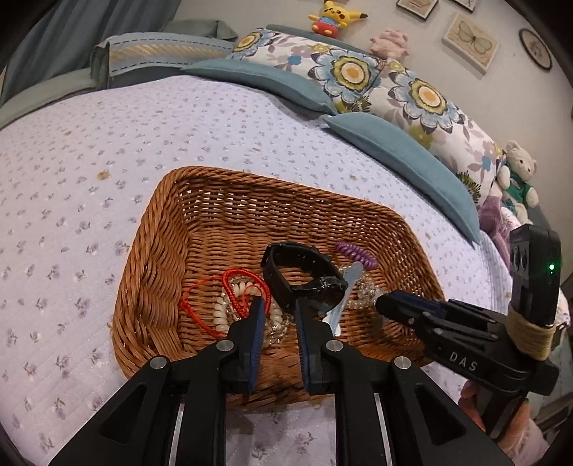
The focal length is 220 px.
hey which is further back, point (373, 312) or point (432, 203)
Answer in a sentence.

Between point (373, 312) and point (432, 203), the more distant from the lens is point (432, 203).

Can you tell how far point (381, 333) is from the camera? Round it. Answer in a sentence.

The range from the camera to point (381, 333) is 20 cm.

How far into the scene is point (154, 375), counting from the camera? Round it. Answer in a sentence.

Looking through the camera, point (154, 375) is about 6 cm away.

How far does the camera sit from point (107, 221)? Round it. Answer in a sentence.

Along the camera's viewing axis, point (107, 221) is 18 cm out.

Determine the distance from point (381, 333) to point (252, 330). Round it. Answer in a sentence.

Measured point to point, point (381, 333) and point (252, 330) are 16 cm apart.

